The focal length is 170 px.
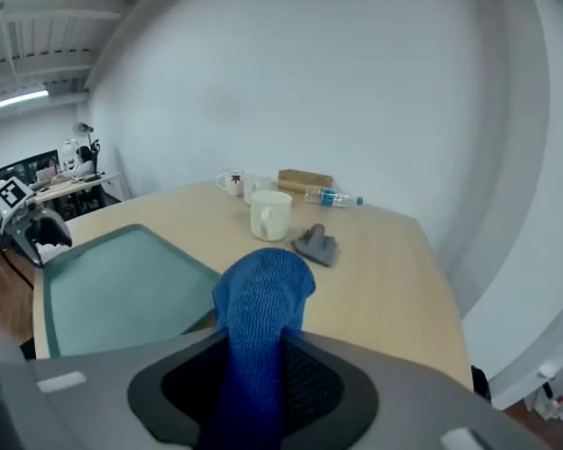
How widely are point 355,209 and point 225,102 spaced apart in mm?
961

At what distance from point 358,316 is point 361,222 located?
1.220 feet

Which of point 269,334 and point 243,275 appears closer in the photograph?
point 269,334

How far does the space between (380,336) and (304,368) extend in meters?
0.177

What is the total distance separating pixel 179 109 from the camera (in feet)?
3.607

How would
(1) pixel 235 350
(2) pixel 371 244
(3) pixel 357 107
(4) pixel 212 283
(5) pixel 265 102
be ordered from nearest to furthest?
(1) pixel 235 350 → (4) pixel 212 283 → (2) pixel 371 244 → (3) pixel 357 107 → (5) pixel 265 102

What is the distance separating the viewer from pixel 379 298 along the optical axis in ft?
0.799

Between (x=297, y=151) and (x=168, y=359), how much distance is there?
0.917 metres

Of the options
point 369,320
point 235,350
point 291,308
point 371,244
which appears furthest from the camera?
point 371,244

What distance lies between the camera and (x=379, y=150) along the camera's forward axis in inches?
26.79

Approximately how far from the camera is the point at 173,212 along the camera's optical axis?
1.523ft

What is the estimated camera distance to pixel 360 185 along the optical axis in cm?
76.9

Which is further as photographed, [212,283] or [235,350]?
[212,283]

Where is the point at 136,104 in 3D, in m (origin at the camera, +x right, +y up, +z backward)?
(-1.444, 1.322, -1.288)

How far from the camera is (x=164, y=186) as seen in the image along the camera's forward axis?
1458mm

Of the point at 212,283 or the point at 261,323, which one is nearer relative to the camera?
the point at 261,323

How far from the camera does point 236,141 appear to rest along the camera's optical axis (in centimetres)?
99.5

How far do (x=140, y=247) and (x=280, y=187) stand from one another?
0.612 meters

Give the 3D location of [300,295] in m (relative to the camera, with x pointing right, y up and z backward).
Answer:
(0.014, -0.050, -0.117)

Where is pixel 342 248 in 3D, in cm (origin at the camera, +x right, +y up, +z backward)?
(13.3, -4.9, -37.1)

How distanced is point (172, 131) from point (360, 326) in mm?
1675

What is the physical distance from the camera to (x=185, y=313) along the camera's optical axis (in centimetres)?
17.8

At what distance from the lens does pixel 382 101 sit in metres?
0.605
